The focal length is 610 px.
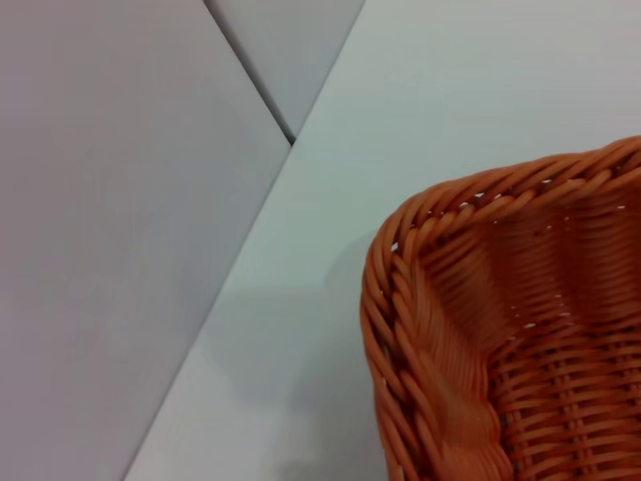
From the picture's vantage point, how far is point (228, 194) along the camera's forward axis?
30.4 centimetres

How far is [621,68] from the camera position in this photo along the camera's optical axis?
0.31m

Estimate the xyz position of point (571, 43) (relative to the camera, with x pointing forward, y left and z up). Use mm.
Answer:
(324, -136, 105)

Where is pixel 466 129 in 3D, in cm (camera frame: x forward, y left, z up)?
(32.0, -8.0, 5.9)

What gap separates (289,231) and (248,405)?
9.0 cm

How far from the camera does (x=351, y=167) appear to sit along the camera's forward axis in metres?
0.33

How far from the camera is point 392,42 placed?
352 millimetres

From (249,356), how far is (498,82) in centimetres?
19.4

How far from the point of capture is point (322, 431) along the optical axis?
0.29m

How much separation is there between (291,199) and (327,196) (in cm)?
2.0

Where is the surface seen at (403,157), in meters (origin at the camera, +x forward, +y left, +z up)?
(0.322, -0.047, 0.045)

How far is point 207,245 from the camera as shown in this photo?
0.30 meters

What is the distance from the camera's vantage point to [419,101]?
334 mm

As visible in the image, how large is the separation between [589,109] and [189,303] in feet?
0.72

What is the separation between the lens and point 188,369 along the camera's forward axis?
0.31m

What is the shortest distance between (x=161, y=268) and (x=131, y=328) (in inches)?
1.16

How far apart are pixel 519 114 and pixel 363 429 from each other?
0.18 meters

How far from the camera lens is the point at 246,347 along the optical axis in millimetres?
309
